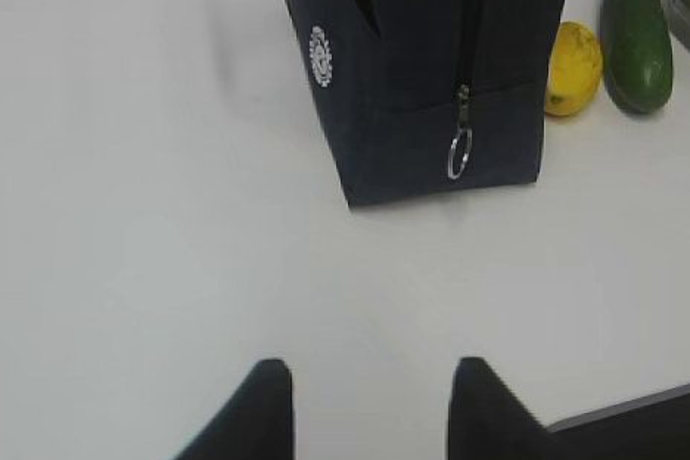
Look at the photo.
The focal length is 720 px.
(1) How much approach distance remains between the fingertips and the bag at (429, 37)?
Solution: 23.6 cm.
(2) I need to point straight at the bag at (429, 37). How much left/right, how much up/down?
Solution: 2.8 cm to the right / 3.5 cm up.
